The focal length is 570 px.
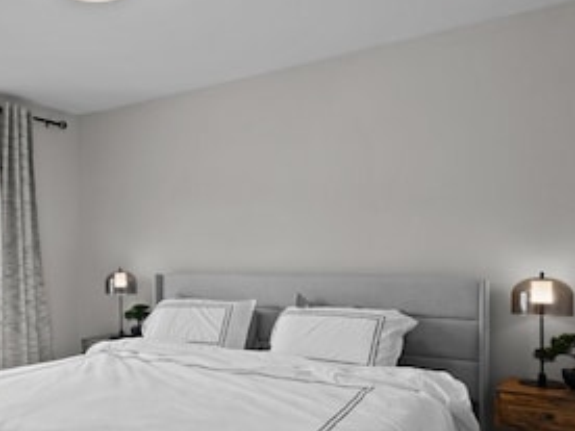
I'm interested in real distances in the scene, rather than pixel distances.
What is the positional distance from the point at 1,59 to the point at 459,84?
2.62m

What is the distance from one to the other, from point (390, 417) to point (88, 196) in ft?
11.0

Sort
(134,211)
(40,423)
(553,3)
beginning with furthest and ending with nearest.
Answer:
(134,211) > (553,3) > (40,423)

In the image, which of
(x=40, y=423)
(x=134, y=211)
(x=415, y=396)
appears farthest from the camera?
(x=134, y=211)

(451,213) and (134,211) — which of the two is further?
(134,211)

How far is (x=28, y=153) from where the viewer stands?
407 cm

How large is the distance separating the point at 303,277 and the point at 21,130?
2.33 metres

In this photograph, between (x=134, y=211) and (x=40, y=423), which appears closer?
(x=40, y=423)

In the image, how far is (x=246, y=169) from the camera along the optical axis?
4.02 m

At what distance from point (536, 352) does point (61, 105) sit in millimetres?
3563

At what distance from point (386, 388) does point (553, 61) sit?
72.7 inches

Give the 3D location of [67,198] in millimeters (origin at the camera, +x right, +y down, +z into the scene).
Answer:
(-1844, -149, 4573)

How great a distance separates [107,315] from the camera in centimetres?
445

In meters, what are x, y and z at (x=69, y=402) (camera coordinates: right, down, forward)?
(-0.84, 0.73, 2.05)

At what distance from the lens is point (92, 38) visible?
3.17 m

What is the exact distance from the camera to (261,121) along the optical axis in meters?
4.00

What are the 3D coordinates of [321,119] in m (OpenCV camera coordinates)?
(0.16, -0.58, 3.82)

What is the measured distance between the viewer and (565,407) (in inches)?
108

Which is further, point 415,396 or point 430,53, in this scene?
point 430,53

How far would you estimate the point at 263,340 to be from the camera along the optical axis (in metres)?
3.60

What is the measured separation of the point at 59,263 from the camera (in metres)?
4.44

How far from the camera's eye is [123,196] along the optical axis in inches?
177

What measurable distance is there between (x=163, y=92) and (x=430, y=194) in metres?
2.00
